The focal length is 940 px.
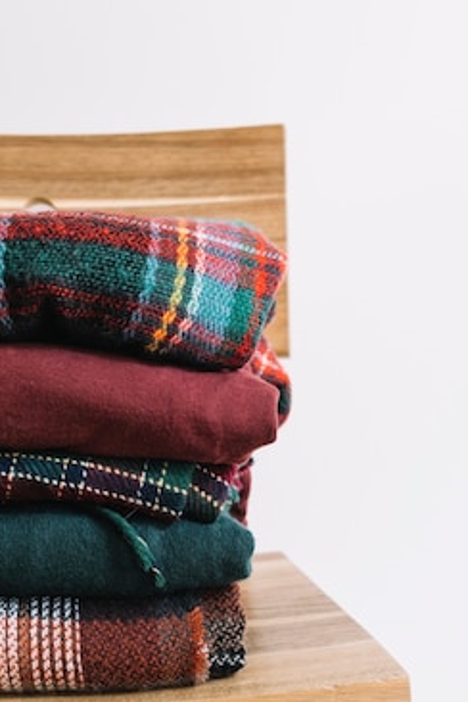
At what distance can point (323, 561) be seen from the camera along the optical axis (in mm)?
956

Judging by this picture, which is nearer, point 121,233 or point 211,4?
point 121,233

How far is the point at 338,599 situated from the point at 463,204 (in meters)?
0.42

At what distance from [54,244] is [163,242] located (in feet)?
0.16

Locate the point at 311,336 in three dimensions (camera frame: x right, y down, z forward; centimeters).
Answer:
(8, -1, 97)

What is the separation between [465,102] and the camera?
98 centimetres

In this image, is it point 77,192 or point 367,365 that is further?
point 367,365

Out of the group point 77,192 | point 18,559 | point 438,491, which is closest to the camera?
point 18,559

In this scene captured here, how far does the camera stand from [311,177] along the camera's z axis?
0.98 metres

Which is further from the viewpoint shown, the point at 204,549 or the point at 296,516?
the point at 296,516

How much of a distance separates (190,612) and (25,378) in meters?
0.13

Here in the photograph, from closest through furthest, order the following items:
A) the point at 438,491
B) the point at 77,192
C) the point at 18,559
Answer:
1. the point at 18,559
2. the point at 77,192
3. the point at 438,491

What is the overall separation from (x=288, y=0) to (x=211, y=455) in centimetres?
70

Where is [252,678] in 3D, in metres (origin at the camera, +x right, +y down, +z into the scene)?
(0.01, 0.14, 0.40)

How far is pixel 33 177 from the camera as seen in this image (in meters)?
0.80

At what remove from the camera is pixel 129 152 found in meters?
0.80

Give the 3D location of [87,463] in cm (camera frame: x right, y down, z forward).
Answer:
(-7, 5, 42)

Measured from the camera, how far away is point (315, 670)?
0.41 metres

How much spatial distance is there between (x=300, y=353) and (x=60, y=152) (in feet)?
1.05

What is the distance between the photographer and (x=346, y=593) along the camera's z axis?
953mm

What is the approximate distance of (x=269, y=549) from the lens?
952 millimetres

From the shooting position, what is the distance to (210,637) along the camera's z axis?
16.1 inches

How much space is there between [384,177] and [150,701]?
70cm
